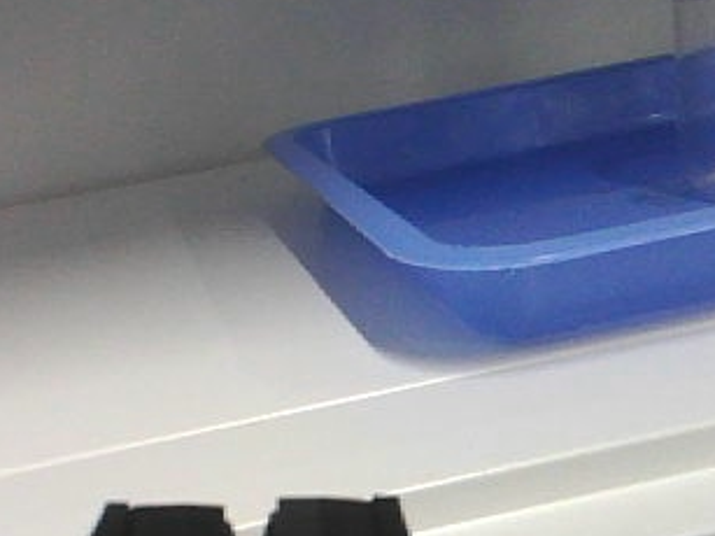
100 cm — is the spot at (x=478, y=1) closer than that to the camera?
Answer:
Yes
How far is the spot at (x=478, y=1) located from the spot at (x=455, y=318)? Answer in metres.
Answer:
0.350 m
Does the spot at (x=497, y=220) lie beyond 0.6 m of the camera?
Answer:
No
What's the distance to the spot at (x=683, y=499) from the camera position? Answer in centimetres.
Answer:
24.2 cm
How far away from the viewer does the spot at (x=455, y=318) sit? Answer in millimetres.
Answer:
345 mm
